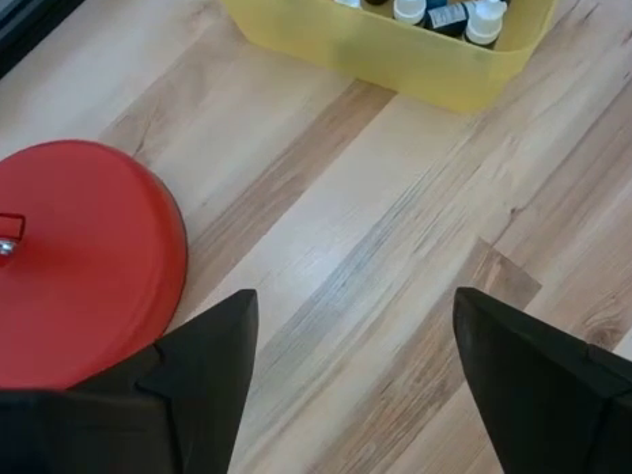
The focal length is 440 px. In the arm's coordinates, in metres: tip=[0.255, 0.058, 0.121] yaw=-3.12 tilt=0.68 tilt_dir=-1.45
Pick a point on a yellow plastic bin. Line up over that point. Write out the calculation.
Yellow plastic bin: pixel (422, 64)
Where the gripper would land: (358, 348)
Offset right in the picture ≈ 0.036 m
Offset up in the picture ≈ 0.135 m
Picture right, in the arm's axes = (cos(yaw), sin(yaw)) = (cos(-3.12), sin(-3.12)) = (-1.000, -0.022)
Picture up, in the arm's axes = (-sin(yaw), cos(yaw)) = (0.022, -1.000)
Move = offset right × picture right + offset up × picture up = 0.036 × (-1.000, -0.022) + 0.135 × (0.022, -1.000) = (-0.033, -0.136) m
Goal = tip + move = (0.255, 0.058) + (-0.033, -0.136) = (0.222, -0.078) m
Distance to move = √((-0.033)² + (-0.136)²) = 0.140 m
Lined up before moving (within 0.02 m)? 0.140 ≥ 0.02, so no
